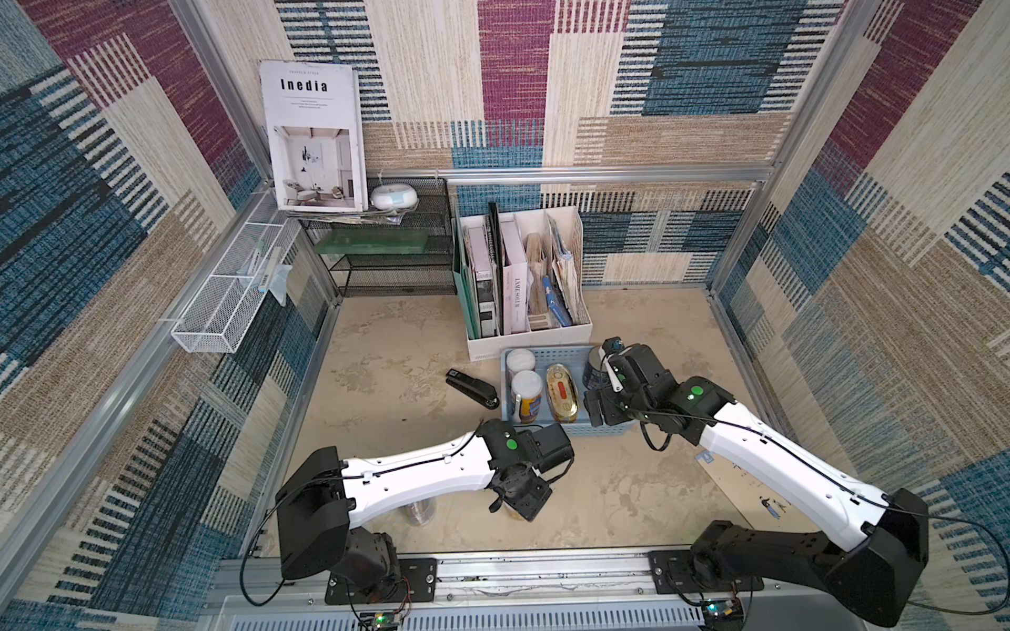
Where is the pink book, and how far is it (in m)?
(514, 250), 0.964 m
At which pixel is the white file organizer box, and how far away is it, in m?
(528, 274), 0.958 m
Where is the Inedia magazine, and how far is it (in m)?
(317, 128), 0.783 m
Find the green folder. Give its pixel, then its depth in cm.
(466, 283), 86.7 cm
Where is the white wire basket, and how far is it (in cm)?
(213, 321), 71.1 cm
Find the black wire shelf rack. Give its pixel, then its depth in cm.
(417, 253), 96.2 cm
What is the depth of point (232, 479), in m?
0.81
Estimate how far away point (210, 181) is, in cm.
77.0
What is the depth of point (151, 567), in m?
0.63
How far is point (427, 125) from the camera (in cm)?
87.9
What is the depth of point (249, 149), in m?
0.88
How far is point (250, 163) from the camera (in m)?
0.89
